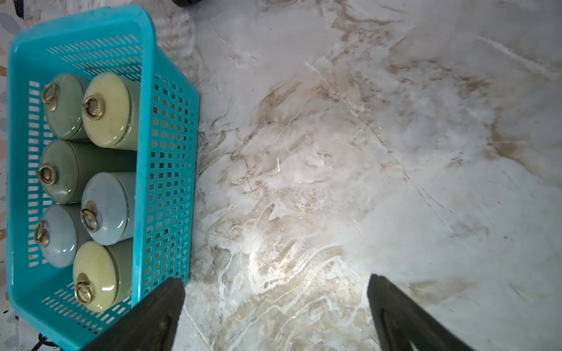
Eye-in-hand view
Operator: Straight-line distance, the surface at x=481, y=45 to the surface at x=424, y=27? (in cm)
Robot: 5.1 centimetres
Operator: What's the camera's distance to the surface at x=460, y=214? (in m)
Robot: 0.189 metres
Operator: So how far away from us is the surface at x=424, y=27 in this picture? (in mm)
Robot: 194 millimetres
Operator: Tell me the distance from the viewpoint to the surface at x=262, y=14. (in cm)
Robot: 25.1 centimetres
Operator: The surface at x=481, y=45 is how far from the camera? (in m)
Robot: 0.180 metres
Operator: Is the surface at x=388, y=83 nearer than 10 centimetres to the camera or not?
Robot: no
